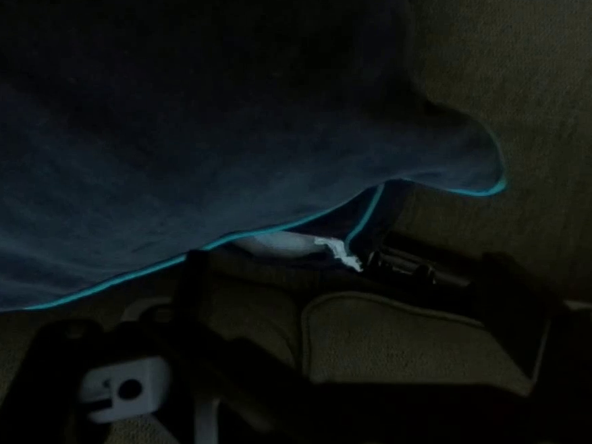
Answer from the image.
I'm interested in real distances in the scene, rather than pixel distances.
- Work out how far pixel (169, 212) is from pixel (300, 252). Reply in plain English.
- Somewhere around 0.172 m.
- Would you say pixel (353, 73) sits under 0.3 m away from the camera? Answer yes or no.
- Yes.
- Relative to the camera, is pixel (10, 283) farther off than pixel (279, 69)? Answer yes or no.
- Yes.
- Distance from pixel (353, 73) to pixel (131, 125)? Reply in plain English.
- They're about 0.078 m apart.
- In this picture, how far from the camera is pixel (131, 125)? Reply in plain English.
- That's 0.162 m.
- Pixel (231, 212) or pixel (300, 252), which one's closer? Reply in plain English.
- Pixel (231, 212), I think.
